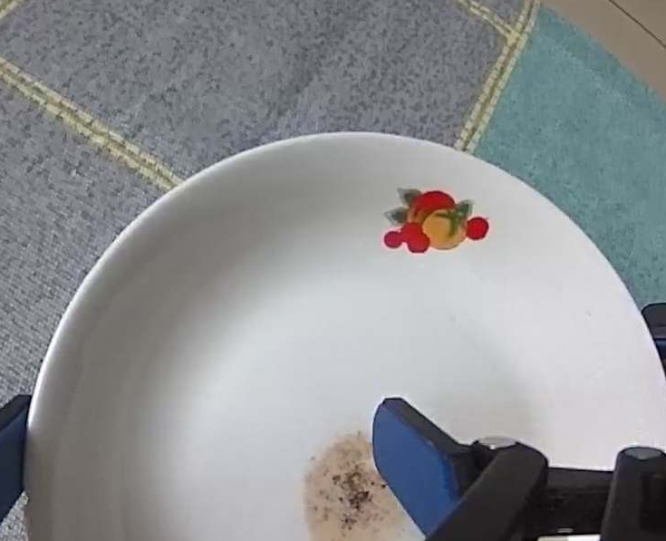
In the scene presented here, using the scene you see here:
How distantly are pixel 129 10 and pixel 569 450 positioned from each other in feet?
0.64

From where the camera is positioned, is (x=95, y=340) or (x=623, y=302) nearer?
(x=95, y=340)

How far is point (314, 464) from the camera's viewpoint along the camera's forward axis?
16.6cm

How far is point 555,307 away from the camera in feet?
0.61

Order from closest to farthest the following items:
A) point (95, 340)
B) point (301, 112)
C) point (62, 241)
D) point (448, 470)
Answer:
point (448, 470) → point (95, 340) → point (62, 241) → point (301, 112)

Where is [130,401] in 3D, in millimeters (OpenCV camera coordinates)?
(-45, 30, 146)

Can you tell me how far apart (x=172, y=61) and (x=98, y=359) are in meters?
0.11

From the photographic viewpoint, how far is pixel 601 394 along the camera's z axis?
0.18 meters

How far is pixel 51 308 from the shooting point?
0.557ft

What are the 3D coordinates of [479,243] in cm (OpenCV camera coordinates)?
(4.1, -0.7, 18.7)

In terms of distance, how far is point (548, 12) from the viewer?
0.28m

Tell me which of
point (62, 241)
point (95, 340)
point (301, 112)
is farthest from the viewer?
point (301, 112)

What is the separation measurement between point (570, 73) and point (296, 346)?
17.7 centimetres

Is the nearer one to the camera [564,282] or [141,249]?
[141,249]

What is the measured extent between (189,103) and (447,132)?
0.09 metres

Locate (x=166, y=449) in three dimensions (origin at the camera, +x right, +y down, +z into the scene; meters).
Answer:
(-0.038, 0.042, 0.150)

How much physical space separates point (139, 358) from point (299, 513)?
0.183 ft

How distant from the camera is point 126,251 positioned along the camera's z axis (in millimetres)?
141

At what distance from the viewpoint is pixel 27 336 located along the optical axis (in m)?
0.17

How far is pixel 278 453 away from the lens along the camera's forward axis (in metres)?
0.16

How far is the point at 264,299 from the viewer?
169 millimetres

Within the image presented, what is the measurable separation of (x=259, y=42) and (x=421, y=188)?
3.26 inches

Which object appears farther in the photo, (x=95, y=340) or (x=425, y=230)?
(x=425, y=230)
